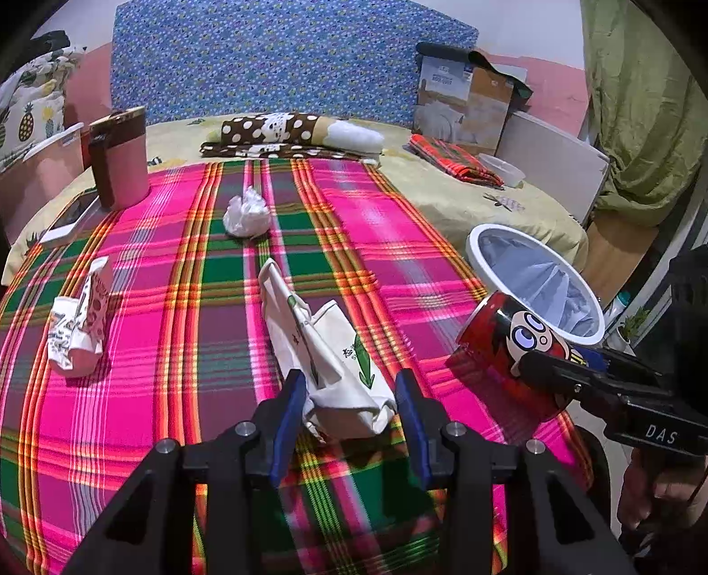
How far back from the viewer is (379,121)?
1.32 m

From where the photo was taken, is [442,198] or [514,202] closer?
[442,198]

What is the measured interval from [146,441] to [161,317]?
3.68 inches

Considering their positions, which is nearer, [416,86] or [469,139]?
[469,139]

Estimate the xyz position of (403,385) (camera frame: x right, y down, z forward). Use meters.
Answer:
(0.020, 0.038, 0.102)

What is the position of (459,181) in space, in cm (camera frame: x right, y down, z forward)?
(33.9, -34.5, 80.2)

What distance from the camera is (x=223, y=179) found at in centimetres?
35.1

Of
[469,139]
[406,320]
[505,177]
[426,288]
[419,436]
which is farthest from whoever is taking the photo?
[469,139]

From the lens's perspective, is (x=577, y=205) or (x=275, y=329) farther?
(x=577, y=205)

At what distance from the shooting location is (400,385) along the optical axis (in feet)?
0.34

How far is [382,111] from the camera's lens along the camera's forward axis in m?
1.29

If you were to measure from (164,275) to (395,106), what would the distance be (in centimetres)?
151.2

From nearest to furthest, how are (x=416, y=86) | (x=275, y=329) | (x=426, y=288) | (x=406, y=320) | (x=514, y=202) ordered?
1. (x=275, y=329)
2. (x=406, y=320)
3. (x=426, y=288)
4. (x=514, y=202)
5. (x=416, y=86)

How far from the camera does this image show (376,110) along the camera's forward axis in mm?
1271

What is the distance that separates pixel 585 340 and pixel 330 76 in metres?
1.45

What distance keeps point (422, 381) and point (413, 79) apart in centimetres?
158.9

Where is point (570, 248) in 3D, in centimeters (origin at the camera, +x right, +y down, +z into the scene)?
(77.7, -15.6, 76.8)

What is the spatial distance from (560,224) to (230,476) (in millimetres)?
1096

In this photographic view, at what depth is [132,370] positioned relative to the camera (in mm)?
133

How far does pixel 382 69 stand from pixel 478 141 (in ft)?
2.02

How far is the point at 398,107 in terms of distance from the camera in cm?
128.2

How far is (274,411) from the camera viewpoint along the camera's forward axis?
85mm

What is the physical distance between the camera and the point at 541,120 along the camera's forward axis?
920 millimetres
